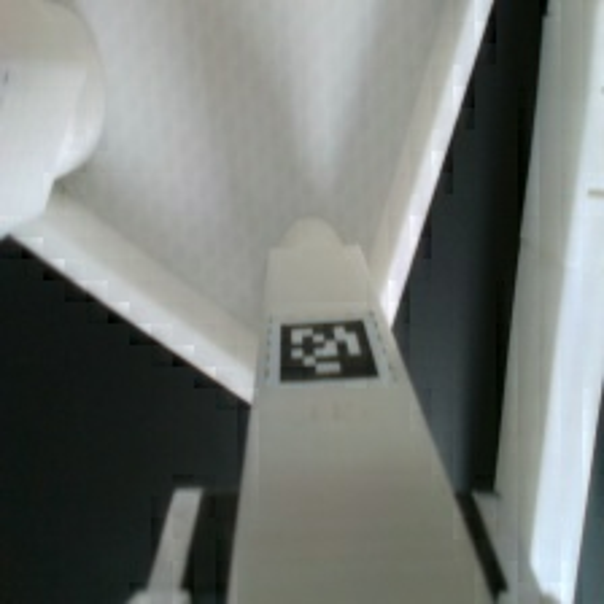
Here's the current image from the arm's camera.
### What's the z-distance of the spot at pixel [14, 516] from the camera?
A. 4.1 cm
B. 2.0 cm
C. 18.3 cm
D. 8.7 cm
C

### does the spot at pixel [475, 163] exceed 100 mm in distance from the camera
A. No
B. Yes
B

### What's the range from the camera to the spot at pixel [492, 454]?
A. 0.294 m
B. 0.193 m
B

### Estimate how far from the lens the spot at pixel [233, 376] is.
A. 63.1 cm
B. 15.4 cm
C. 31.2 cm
B

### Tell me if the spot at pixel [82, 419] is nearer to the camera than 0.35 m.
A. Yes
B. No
A

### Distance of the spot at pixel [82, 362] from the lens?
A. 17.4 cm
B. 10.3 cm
A

